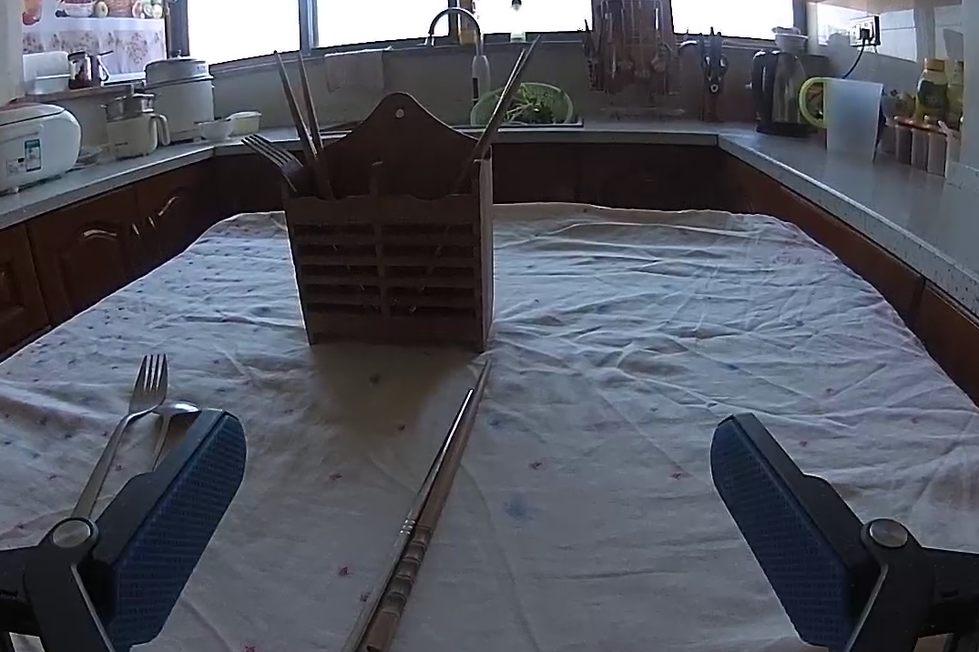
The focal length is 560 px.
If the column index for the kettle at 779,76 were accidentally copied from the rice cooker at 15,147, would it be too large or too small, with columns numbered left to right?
too small
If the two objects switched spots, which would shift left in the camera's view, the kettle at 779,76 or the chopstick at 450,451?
the kettle
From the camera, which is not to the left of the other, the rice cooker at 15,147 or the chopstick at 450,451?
the chopstick
